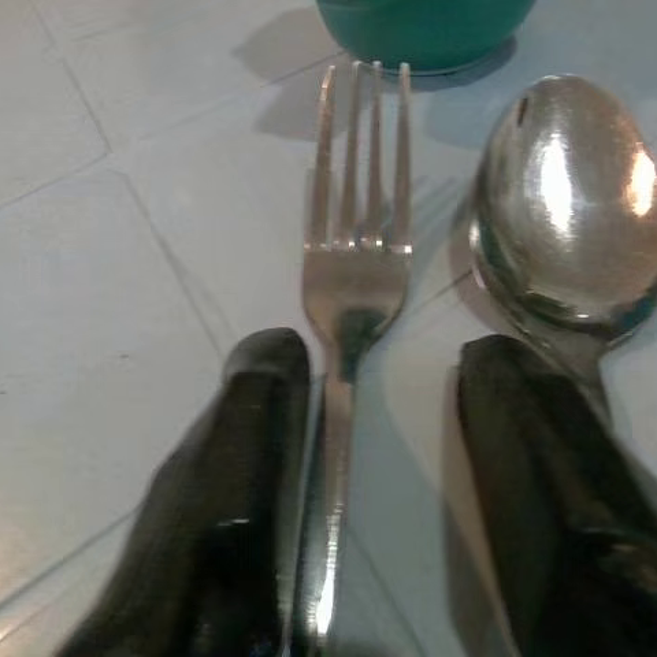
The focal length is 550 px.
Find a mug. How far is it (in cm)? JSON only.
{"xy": [437, 34], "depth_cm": 15.5}
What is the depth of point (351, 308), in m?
0.113
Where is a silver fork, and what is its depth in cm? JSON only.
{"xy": [357, 260], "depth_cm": 12.1}
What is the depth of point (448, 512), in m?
0.087
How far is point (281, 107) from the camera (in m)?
0.170
